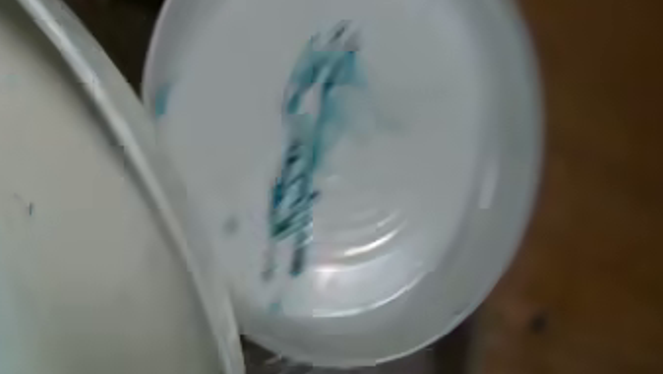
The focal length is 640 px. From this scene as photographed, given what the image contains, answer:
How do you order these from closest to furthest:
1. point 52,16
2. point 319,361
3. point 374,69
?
point 52,16 < point 319,361 < point 374,69

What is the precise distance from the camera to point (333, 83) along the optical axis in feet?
0.872

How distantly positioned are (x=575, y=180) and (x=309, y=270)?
18.4 cm

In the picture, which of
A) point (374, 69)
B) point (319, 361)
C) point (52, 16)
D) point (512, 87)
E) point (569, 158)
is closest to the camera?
point (52, 16)

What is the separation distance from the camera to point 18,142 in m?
0.103

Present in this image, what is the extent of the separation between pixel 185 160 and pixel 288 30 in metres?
0.066

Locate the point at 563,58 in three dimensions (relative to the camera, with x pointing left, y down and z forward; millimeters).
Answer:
(-129, -73, 381)

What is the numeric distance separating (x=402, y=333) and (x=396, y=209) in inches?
2.10

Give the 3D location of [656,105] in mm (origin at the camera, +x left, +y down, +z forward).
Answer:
(-201, -51, 429)

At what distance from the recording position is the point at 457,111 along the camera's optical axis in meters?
0.300

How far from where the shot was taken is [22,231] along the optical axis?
107 millimetres

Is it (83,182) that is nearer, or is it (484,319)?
(83,182)

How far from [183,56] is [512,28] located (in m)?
0.149

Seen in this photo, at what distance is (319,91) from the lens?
10.38 inches

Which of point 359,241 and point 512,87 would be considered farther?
point 512,87

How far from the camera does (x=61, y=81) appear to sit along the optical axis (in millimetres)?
98

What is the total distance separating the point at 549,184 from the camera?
35.9cm

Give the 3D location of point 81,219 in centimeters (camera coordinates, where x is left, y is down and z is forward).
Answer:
(4.2, 0.6, 10.4)

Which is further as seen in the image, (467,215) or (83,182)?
(467,215)

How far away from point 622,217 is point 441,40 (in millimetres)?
177

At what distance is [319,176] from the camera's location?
267mm

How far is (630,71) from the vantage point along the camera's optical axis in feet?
1.370

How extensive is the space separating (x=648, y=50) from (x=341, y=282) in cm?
28.4
